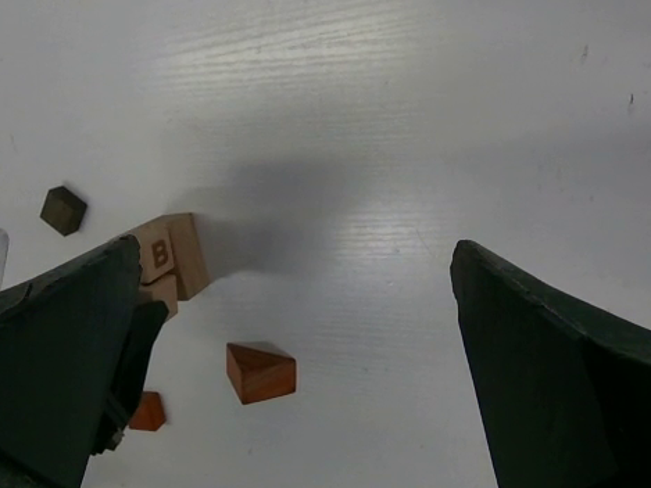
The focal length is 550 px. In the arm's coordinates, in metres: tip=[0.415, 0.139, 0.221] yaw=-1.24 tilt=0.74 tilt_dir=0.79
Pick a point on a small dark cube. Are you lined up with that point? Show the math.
Small dark cube: at (63, 212)
Where the gripper would land if it went straight down: (433, 142)
Gap right in the image ≈ -0.292 m
Gap up in the image ≈ -0.071 m
Image right, in the arm's axes = (cos(yaw), sin(yaw)) = (cos(-1.24), sin(-1.24)) = (0.325, -0.946)
Image up, in the arm's axes = (-sin(yaw), cos(yaw)) = (0.946, 0.325)
Move = gap right * image right + gap up * image up = -0.292 * (0.325, -0.946) + (-0.071) * (0.946, 0.325) = (-0.162, 0.253) m
Target = tip + move = (0.415, 0.139) + (-0.162, 0.253) = (0.253, 0.392) m
Length of the move = sqrt((-0.162)^2 + 0.253^2) = 0.300 m
Lined up (within 0.02 m)? 0.300 >= 0.02, so no
